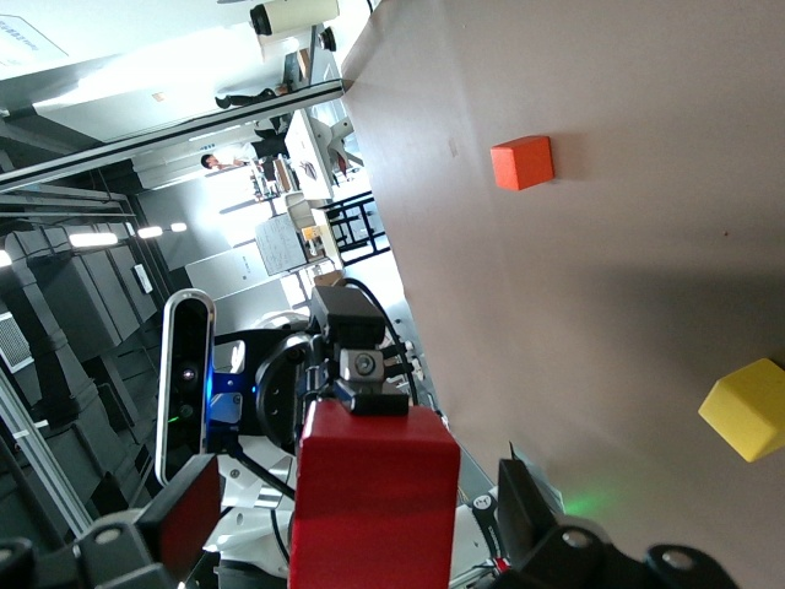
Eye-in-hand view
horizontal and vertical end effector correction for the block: right 4 millimetres and down 2 millimetres
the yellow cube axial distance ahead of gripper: 173 millimetres
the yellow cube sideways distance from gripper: right 269 millimetres
